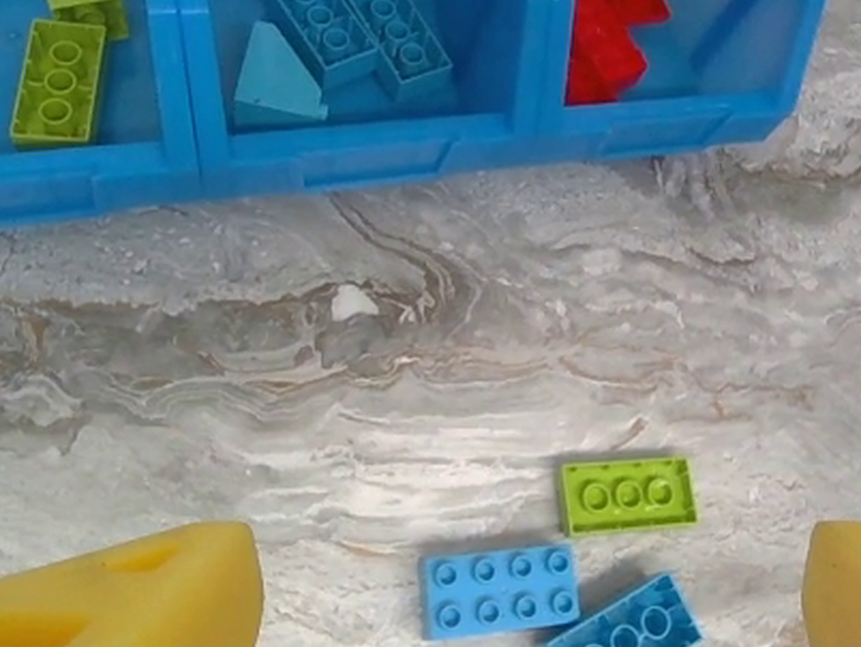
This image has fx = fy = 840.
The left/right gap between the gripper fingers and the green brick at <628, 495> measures 4.6cm right.
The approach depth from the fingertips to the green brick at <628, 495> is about 23.5cm.
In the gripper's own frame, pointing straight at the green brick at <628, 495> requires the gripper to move down.
